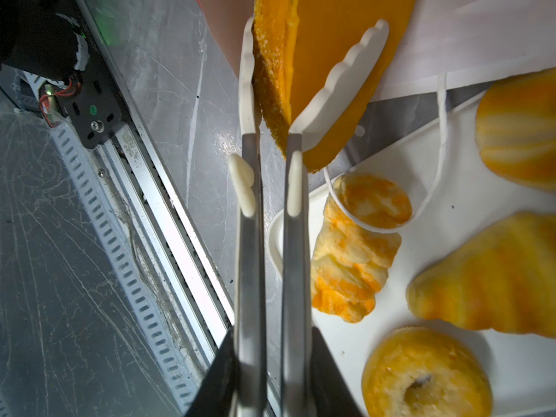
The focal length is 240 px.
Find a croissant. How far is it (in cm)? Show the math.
Location: (515, 283)
Endpoints: (498, 330), (510, 216)
Apparent size = sqrt((510 - 498)**2 + (330 - 216)**2) = 115 px
Actual size ~ 7.5 cm
Distance = focal length * actual size / apparent size = 240 * 7.5 / 115 = 15.7 cm
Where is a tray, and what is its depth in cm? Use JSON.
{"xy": [539, 371], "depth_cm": 18.7}
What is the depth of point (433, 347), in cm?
17.8
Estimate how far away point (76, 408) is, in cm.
34.6
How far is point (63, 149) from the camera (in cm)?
30.1
